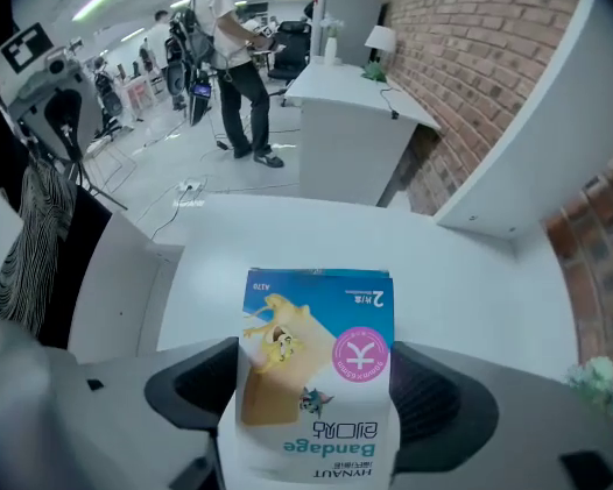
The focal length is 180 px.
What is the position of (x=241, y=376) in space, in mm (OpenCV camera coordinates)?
(-33, 65, 71)

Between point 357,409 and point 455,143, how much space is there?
2.681ft

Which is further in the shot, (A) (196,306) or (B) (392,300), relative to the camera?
(A) (196,306)

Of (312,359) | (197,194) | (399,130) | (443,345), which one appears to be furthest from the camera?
(197,194)

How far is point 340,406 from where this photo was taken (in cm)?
6.3

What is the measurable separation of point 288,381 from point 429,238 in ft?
0.850

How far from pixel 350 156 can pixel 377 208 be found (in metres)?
0.610

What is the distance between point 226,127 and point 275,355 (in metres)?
1.662

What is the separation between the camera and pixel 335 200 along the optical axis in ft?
3.299

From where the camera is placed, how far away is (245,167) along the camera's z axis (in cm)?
144.5

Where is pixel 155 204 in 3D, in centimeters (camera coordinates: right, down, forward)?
(-128.3, -36.4, 123.8)

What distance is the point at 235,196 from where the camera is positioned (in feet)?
0.814

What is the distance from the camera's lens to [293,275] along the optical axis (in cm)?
9.6

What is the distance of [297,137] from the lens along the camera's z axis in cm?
170.1

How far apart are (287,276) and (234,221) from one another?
161 mm

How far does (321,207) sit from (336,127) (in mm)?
579

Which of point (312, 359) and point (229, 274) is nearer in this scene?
point (312, 359)

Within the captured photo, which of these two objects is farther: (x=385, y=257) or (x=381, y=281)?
(x=385, y=257)

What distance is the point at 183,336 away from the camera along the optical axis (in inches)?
6.01

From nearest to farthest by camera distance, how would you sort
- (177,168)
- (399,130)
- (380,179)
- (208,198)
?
(208,198) < (399,130) < (380,179) < (177,168)

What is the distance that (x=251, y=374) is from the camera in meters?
0.072

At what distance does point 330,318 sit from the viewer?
8.4cm

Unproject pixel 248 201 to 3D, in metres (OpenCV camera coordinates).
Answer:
(-0.082, -0.061, 0.242)
